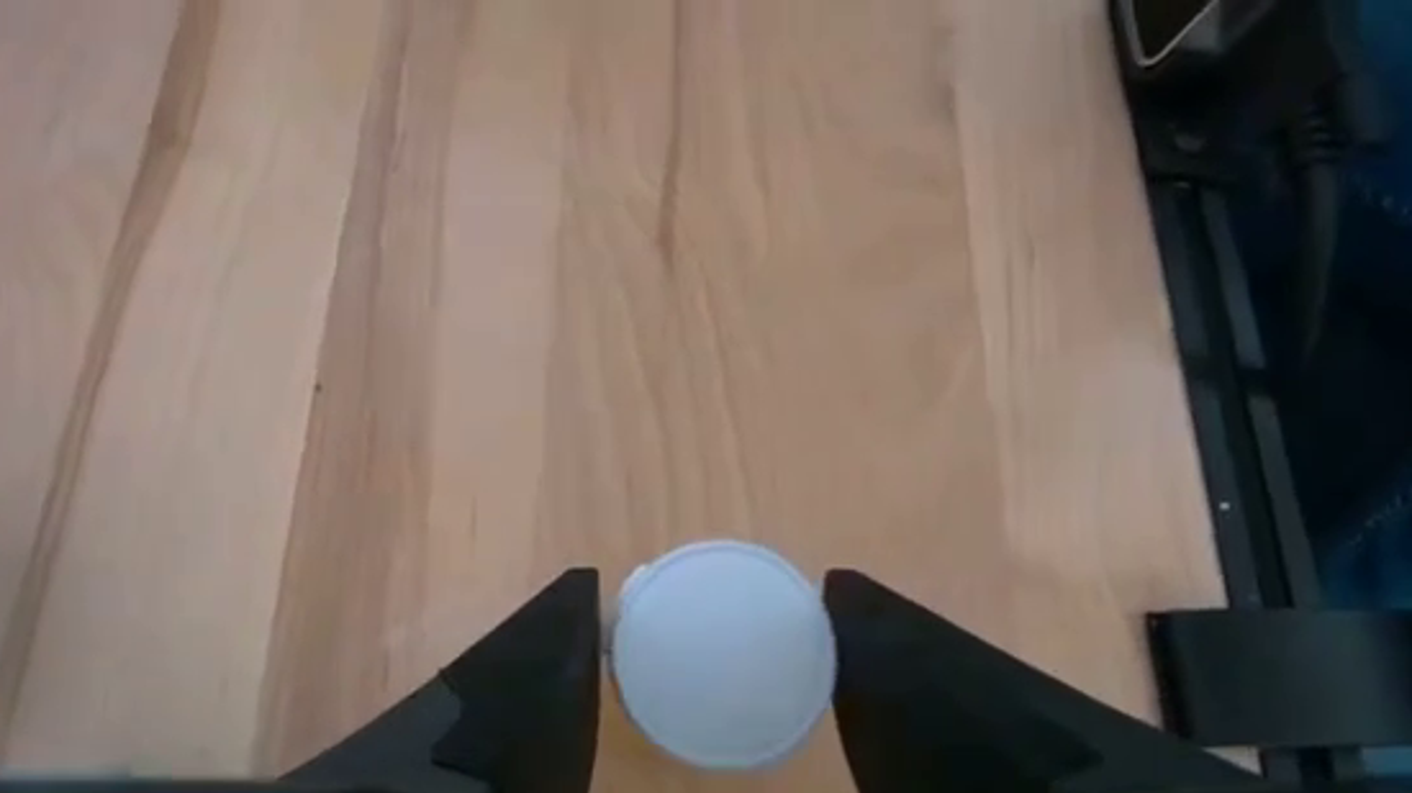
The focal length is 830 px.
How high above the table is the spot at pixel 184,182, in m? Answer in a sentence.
Its height is 0.000 meters.
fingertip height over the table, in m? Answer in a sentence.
The drop is 0.045 meters.
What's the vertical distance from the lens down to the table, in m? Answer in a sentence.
The camera is at 0.154 meters.
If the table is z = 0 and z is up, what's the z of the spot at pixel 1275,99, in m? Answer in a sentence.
Its height is 0.024 meters.
